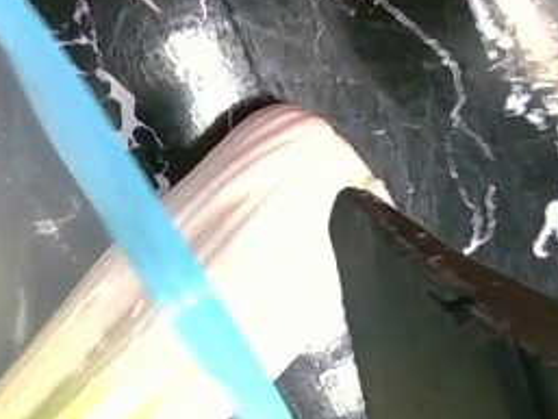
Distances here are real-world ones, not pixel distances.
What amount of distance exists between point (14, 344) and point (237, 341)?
0.079 meters

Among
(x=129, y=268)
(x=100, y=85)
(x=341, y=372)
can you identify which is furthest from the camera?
(x=341, y=372)

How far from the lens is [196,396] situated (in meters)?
0.241

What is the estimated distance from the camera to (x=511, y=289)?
0.105m

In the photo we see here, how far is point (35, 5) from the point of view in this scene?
249 millimetres

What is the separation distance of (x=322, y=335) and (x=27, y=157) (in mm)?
112

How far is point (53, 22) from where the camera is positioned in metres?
0.252

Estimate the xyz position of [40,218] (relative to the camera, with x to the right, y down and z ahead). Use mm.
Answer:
(-75, 3, 262)

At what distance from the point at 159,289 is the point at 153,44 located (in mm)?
79

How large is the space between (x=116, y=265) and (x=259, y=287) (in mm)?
41

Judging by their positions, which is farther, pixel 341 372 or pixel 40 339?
pixel 341 372

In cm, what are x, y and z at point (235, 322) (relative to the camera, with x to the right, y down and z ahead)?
(-1.2, 3.0, 23.6)

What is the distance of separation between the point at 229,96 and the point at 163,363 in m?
0.085

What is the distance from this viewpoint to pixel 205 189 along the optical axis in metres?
0.238

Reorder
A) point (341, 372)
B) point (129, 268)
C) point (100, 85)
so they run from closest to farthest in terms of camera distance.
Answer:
point (129, 268) < point (100, 85) < point (341, 372)

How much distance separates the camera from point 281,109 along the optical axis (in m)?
0.243

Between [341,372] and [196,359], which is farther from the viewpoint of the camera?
[341,372]

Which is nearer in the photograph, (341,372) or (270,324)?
(270,324)

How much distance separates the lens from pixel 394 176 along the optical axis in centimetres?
28.3

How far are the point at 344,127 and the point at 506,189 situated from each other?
0.199 feet

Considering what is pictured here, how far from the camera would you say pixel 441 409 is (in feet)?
0.339

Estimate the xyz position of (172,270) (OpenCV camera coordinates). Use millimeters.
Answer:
(-29, 16, 228)

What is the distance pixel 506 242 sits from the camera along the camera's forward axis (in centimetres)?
29.6
